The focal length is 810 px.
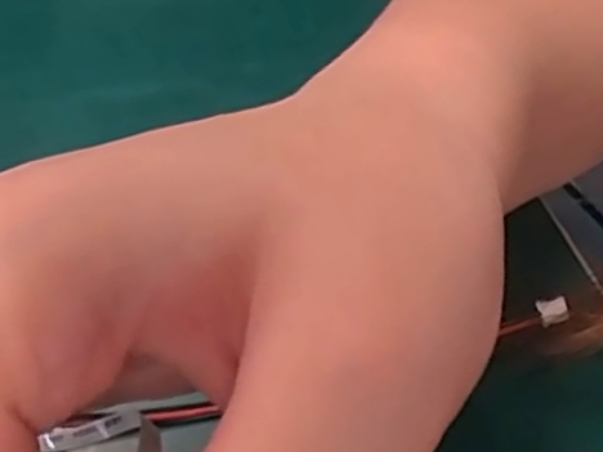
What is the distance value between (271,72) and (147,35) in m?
0.058

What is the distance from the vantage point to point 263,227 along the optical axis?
0.315ft

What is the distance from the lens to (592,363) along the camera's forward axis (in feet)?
0.591

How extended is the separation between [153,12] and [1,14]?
0.064 meters

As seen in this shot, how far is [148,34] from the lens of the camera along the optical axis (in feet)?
1.096

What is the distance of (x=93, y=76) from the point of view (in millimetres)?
306

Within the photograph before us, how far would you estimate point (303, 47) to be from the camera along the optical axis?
322 mm

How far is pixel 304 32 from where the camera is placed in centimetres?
33.3

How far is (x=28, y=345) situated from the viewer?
91 mm

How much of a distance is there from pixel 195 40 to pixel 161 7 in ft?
0.123

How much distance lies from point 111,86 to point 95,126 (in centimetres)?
1.9

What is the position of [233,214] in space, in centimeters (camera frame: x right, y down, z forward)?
(-0.8, -0.1, 9.6)

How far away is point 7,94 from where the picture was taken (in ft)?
0.979

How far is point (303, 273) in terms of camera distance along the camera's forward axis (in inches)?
3.71

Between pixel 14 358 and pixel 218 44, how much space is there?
25.0 cm

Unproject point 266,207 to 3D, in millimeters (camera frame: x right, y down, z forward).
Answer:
(-4, -2, 97)

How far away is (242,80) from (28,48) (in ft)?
0.287

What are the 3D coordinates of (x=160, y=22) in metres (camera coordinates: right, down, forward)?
(-0.060, -0.087, 0.344)

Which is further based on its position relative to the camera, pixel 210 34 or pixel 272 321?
pixel 210 34
